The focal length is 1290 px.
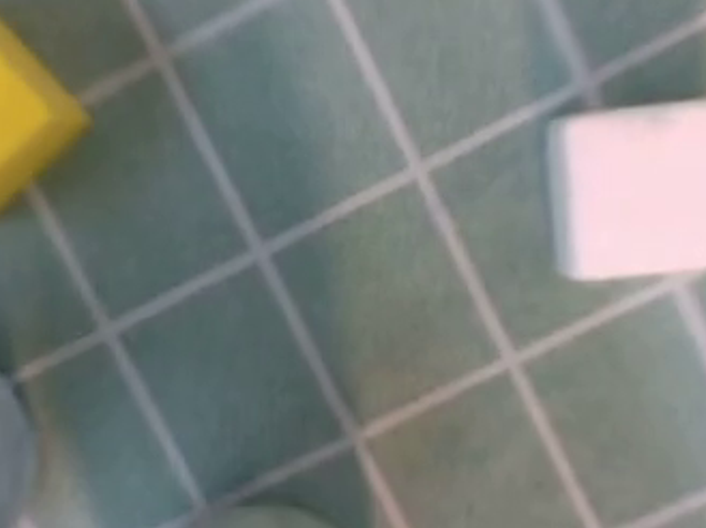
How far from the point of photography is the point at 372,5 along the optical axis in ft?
0.932

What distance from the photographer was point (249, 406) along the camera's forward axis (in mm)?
293

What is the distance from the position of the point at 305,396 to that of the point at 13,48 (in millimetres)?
99

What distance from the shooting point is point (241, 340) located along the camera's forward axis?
0.291 meters

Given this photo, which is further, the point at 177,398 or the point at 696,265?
the point at 177,398

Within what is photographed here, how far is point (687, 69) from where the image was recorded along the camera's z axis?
0.934 feet

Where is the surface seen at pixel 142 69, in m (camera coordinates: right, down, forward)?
(-0.046, -0.043, 0.287)

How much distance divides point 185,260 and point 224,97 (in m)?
0.037

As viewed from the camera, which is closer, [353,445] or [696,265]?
[696,265]

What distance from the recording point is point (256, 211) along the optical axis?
0.947 ft

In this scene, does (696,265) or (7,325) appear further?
(7,325)

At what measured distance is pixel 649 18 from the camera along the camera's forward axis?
28.4 cm

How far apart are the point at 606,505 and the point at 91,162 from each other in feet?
0.458

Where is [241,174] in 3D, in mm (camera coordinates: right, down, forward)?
(-25, -20, 288)

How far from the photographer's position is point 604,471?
29.3 cm

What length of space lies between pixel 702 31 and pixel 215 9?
0.343 feet

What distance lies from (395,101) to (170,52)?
5.1 centimetres

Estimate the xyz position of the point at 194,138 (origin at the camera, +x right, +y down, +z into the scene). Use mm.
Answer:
(-35, -28, 288)

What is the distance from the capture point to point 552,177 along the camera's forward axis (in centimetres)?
28.0

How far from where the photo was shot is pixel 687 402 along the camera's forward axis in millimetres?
291

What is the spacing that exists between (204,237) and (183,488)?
59 millimetres
